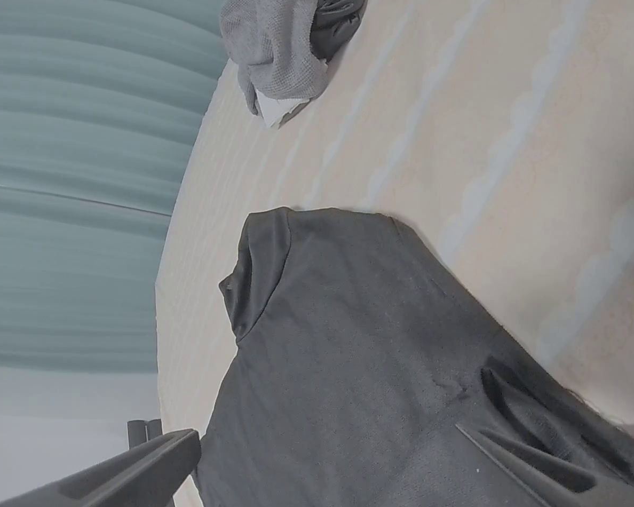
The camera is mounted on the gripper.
Query: Which one is closer to the lens, point 152,141 or point 213,325, in this image?
Options: point 213,325 | point 152,141
Result: point 213,325
Query: distance point 152,141 and point 122,255
Options: 74 centimetres | 152 centimetres
Result: 74 centimetres
Query: How far from the camera would you say point 538,109 is?
Options: 42 centimetres | 12 centimetres | 22 centimetres | 78 centimetres
Result: 12 centimetres
Query: Determine the distance from point 438,131 to point 253,402.
Options: 32 centimetres | 20 centimetres | 49 centimetres | 77 centimetres
Result: 32 centimetres
Query: Camera-to-point 485,175 range?
Options: 14 centimetres | 31 centimetres
Result: 14 centimetres
Query: Point 122,255 closer than point 253,402?
Options: Yes | No
Result: No
